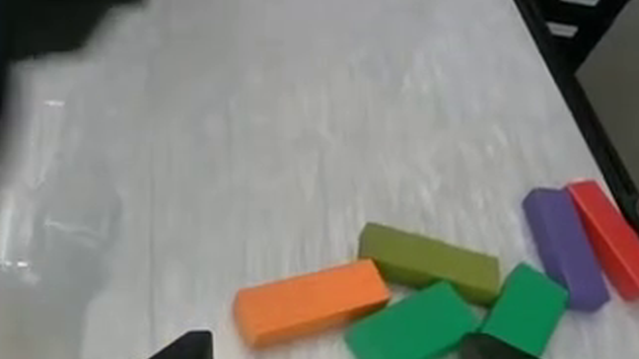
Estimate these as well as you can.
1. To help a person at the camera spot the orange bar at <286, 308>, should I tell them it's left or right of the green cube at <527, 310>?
Left
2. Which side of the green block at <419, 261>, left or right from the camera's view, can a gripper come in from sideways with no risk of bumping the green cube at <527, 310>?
Left
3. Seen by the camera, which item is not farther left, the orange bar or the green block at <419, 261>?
The green block
